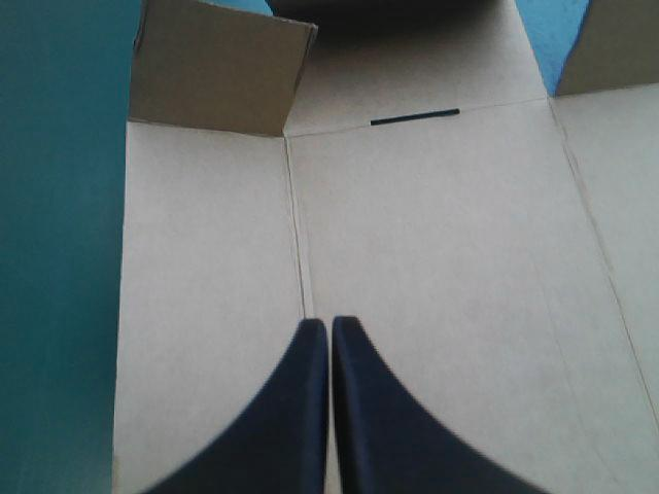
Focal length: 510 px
1. The board at pixel column 443, row 257 to pixel column 620, row 390, how far, in cm? A rough figure will do.
12
2. depth from camera for the board at pixel column 443, row 257
In cm, please. A rough figure will do.
32
3. Checking: how far is pixel column 622, row 459 from my camera right now, in cm? A rough figure will do.
28
4. Estimate how far from the lens pixel column 525, row 170 is. In cm, please. A rough figure will do.
34
5. Find the distance between pixel column 377, row 302 and pixel column 436, row 435. In cm, please. A rough figure will do.
24
